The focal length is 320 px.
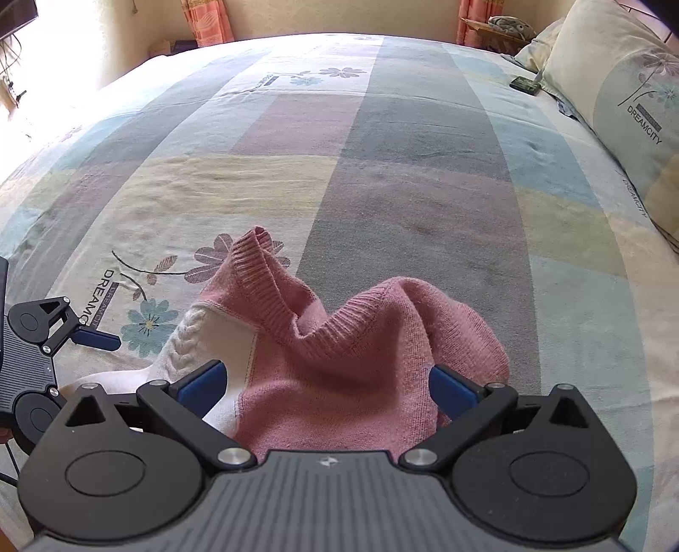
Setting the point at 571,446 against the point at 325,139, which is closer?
the point at 571,446

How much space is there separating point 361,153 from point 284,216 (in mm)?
151

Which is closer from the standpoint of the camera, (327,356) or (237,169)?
(327,356)

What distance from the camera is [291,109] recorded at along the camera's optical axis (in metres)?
0.50

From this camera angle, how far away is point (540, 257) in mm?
296

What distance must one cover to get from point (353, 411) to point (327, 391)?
2.0 centimetres

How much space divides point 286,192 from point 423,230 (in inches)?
6.55

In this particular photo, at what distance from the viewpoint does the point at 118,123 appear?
0.58 metres

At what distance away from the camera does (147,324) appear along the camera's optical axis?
0.28 m

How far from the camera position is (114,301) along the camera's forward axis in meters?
0.30

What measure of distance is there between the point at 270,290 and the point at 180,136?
46.4 centimetres

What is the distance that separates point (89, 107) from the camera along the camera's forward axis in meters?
0.77

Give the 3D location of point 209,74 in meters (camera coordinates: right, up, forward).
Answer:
(-0.356, 0.636, 0.709)

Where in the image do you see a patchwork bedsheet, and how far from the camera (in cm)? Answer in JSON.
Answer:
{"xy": [382, 148], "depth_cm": 40.7}

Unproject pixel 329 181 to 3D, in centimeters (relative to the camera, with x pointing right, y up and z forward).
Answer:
(-0.2, 13.4, 36.7)

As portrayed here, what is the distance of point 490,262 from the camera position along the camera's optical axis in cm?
29.6

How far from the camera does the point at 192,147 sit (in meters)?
0.45

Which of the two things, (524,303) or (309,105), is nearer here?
(524,303)
